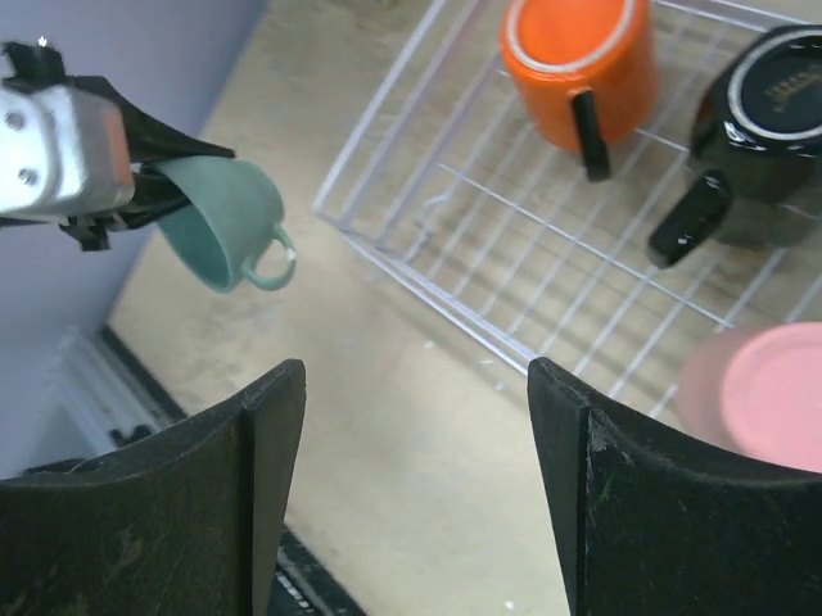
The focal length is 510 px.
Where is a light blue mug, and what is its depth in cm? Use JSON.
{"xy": [224, 231], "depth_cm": 29.2}
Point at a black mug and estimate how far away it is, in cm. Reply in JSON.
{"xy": [754, 195], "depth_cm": 23.6}
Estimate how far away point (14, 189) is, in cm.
18.0
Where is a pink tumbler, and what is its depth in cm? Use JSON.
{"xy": [749, 398], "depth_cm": 18.6}
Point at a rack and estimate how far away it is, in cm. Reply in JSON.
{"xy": [446, 189], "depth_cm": 45.1}
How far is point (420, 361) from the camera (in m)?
0.441
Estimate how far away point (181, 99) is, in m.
0.604
